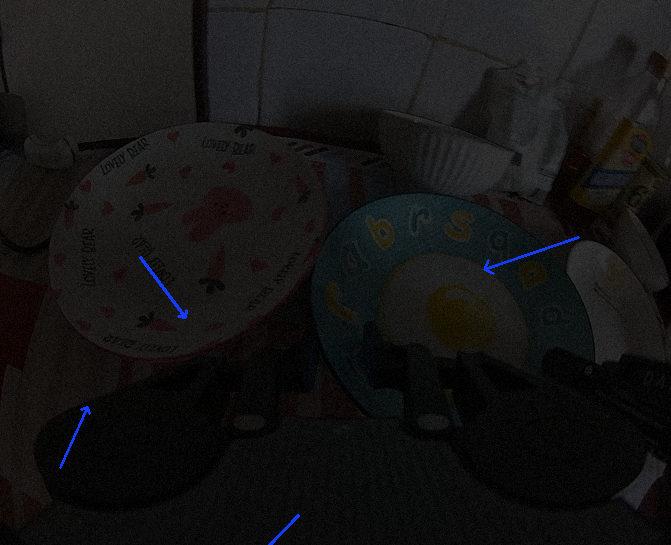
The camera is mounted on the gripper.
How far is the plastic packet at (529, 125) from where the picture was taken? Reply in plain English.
Maybe 25.5cm.

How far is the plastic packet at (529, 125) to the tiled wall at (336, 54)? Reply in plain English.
Looks like 20.4cm.

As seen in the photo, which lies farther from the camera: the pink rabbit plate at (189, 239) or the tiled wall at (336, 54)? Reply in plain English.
The tiled wall is the more distant one.

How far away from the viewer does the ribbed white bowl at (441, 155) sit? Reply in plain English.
That's 22.0cm.

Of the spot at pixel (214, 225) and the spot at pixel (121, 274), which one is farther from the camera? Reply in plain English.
The spot at pixel (214, 225) is farther.

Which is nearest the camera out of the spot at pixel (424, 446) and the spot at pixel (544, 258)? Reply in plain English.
The spot at pixel (424, 446).

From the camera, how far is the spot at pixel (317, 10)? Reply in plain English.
Roughly 20.4cm from the viewpoint.

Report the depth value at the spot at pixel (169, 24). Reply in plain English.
Somewhere near 16.7cm.

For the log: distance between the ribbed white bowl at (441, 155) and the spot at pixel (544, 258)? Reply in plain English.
~11.4cm

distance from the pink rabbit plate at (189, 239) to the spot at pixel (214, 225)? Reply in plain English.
approx 2.1cm

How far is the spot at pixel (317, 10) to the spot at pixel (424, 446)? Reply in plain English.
Looks like 29.4cm.

